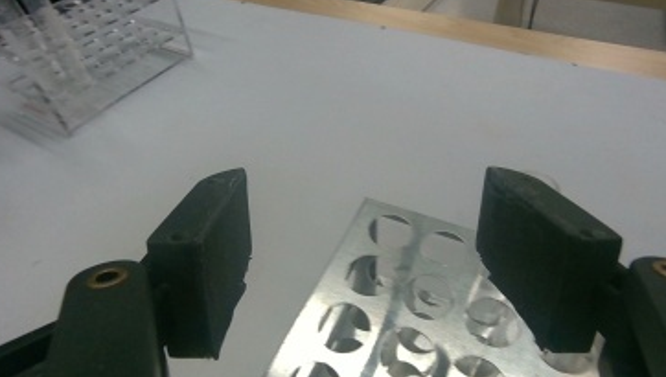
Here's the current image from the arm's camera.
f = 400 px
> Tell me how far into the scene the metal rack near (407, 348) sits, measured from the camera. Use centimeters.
13.2 centimeters, roughly.
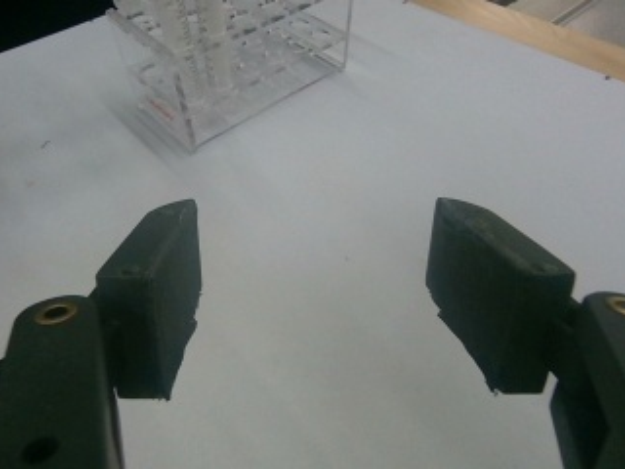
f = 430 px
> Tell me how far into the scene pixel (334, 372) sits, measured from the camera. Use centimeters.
20.3 centimeters, roughly.
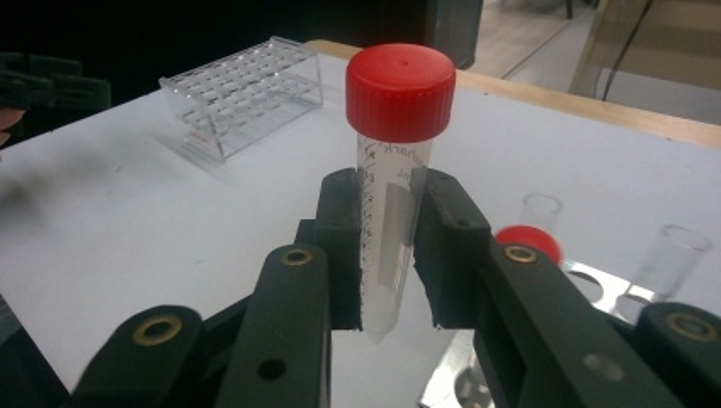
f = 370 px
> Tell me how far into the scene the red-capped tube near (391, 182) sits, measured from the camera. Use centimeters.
7.8 centimeters, roughly.
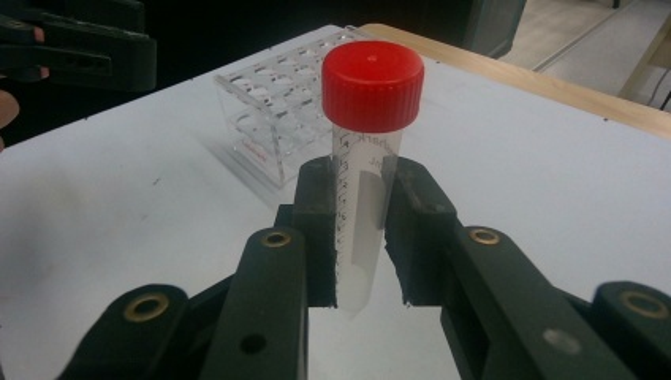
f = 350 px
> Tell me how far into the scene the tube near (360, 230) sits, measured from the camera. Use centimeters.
9.2 centimeters, roughly.
